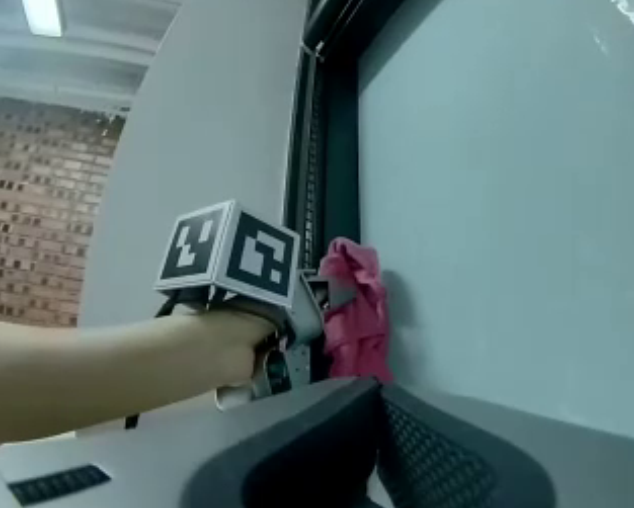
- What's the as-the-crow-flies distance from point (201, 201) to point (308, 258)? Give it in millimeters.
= 187
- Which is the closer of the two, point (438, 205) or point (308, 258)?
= point (438, 205)
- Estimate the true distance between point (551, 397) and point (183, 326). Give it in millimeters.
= 253
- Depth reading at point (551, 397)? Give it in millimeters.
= 161
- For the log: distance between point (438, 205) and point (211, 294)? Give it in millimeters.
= 227
